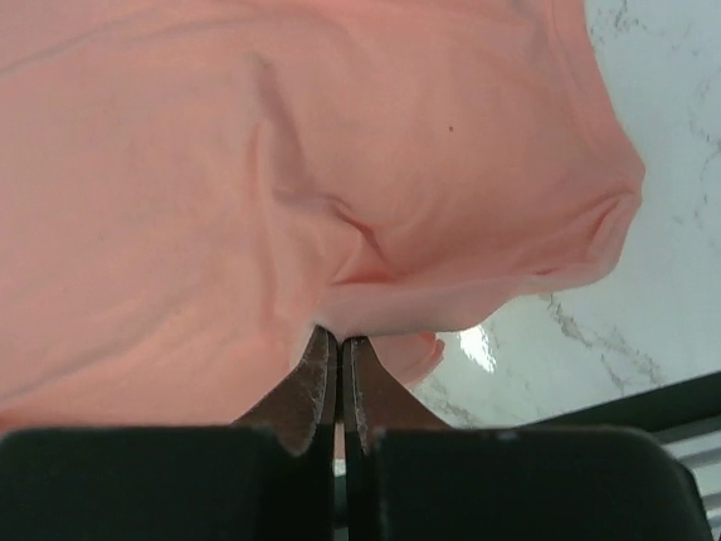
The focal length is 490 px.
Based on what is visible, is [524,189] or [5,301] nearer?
[524,189]

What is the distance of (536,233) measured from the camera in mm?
324

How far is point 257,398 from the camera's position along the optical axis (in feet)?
1.15

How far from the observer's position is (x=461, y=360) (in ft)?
1.11

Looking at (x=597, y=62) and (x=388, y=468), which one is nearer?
(x=388, y=468)

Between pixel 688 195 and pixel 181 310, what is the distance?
350 millimetres

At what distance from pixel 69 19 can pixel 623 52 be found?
1.244 feet

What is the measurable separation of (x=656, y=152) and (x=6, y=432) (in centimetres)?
50.6

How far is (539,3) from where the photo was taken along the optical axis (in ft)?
1.04

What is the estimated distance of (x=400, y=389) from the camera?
0.10 metres

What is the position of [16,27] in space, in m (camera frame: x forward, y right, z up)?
(0.345, -0.248, 0.176)

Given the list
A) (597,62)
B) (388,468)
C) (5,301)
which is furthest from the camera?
(5,301)

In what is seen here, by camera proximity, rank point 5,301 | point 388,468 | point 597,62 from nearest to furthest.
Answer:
1. point 388,468
2. point 597,62
3. point 5,301

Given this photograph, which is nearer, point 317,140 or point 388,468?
point 388,468

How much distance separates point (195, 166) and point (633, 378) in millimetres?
331

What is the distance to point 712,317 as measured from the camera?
32.4cm

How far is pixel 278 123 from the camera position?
1.093 ft

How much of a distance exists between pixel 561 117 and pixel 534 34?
5.7 centimetres

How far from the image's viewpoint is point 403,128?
0.33 metres

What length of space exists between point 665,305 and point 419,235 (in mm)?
167

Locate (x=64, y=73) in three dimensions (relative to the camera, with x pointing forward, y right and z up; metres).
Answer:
(0.344, -0.213, 0.142)

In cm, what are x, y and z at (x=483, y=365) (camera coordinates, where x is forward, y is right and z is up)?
(33.7, 8.4, -6.5)

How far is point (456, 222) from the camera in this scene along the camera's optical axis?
32.8 centimetres
